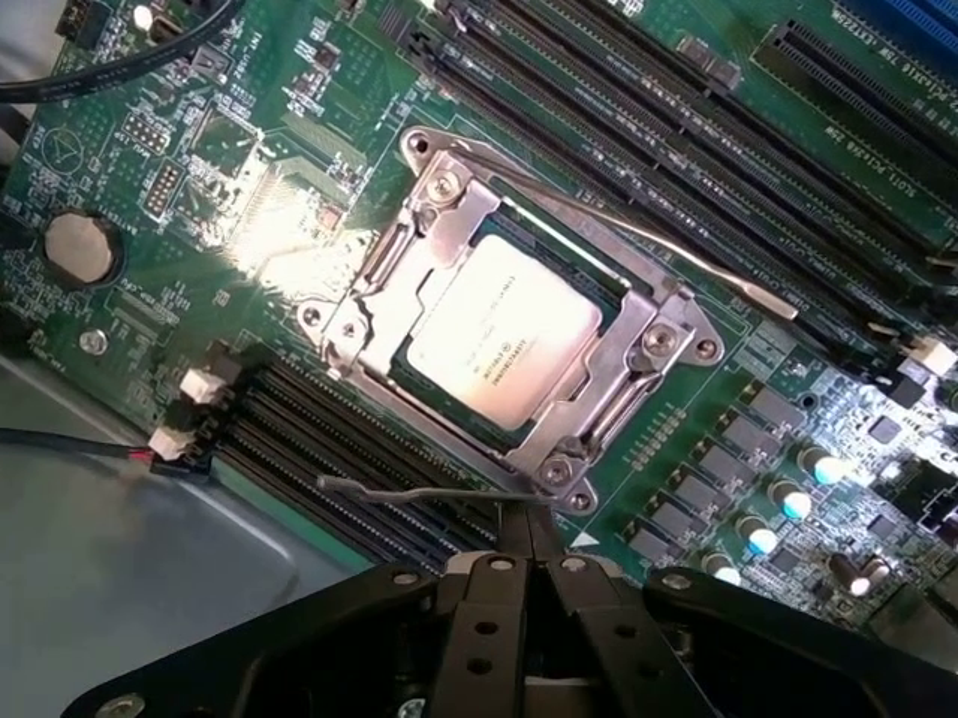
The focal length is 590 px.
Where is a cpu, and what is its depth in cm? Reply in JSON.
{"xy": [500, 337], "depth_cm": 15.4}
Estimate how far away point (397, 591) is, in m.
0.10
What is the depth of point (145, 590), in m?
0.18
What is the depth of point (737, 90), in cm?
14.3
